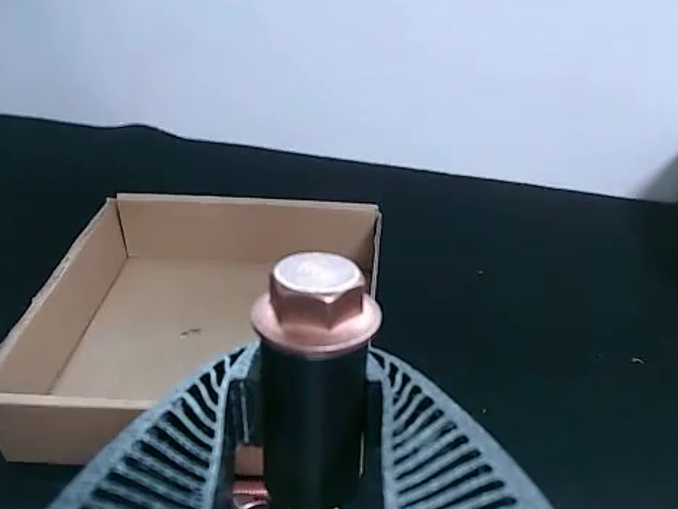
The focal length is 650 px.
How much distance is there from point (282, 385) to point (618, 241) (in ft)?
1.166

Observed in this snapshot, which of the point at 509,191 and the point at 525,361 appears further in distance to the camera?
the point at 509,191

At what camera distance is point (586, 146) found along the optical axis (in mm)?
448

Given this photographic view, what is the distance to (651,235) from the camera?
0.421 metres

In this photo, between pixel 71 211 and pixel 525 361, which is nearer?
pixel 525 361

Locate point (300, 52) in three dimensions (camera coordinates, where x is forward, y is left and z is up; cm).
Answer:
(47.0, 2.7, 14.5)

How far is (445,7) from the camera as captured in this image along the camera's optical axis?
42.4cm

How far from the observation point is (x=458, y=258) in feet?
1.319

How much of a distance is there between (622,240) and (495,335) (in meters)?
0.132

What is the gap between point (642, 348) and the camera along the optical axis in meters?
0.338

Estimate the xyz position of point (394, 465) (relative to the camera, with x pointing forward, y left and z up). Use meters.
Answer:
(0.095, -0.008, -0.031)

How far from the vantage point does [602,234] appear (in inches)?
16.67

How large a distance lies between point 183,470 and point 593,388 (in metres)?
0.268

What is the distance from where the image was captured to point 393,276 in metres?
0.389

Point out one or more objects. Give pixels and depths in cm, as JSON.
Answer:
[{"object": "black tubular sleeve", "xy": [309, 440], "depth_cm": 12.2}, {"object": "plain tan cardboard box", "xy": [64, 430], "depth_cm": 26.7}, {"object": "copper hex-head bolt", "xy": [318, 300], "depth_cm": 11.0}, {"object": "black worktop", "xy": [567, 391], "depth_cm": 31.4}]

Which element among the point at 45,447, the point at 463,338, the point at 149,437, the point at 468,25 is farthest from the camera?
the point at 468,25

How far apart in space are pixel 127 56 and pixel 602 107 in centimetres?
35.3

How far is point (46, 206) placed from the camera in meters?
0.456
